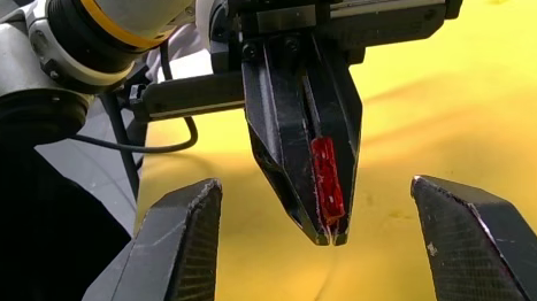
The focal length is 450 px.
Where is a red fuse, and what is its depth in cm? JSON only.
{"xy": [324, 180], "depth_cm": 10.8}
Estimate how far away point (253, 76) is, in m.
0.142
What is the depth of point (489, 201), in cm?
7.9
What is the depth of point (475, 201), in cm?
7.9
